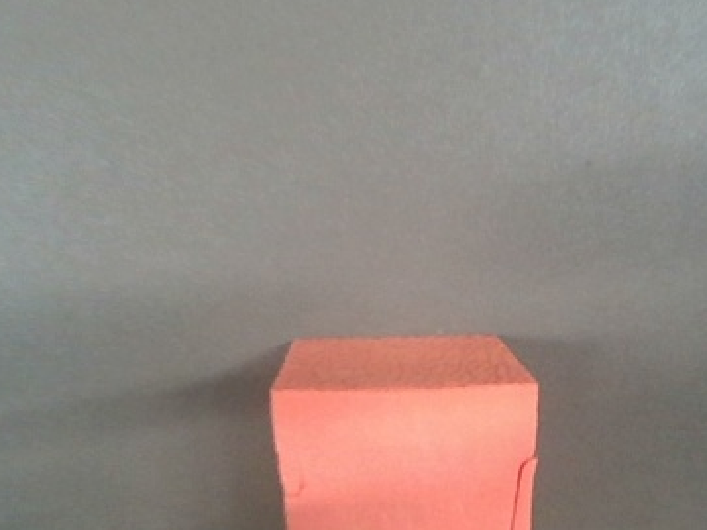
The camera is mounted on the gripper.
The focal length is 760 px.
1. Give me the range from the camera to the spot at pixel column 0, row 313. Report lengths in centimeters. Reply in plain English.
Relative to the camera, the spot at pixel column 0, row 313 sits at a depth of 22.3 centimeters.
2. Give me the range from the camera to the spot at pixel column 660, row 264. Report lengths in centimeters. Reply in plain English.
Relative to the camera, the spot at pixel column 660, row 264 sits at a depth of 21.5 centimeters.
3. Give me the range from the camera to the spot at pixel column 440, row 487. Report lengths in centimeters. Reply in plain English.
Relative to the camera, the spot at pixel column 440, row 487 sits at a depth of 16.2 centimeters.
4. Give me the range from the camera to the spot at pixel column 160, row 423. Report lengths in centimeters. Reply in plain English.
Relative to the camera, the spot at pixel column 160, row 423 sits at a depth of 22.4 centimeters.
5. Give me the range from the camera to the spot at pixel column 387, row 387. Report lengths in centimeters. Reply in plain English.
Relative to the camera, the spot at pixel column 387, row 387 sits at a depth of 16.4 centimeters.
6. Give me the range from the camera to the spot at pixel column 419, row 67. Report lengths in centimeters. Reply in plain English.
Relative to the camera, the spot at pixel column 419, row 67 sits at a depth of 21.3 centimeters.
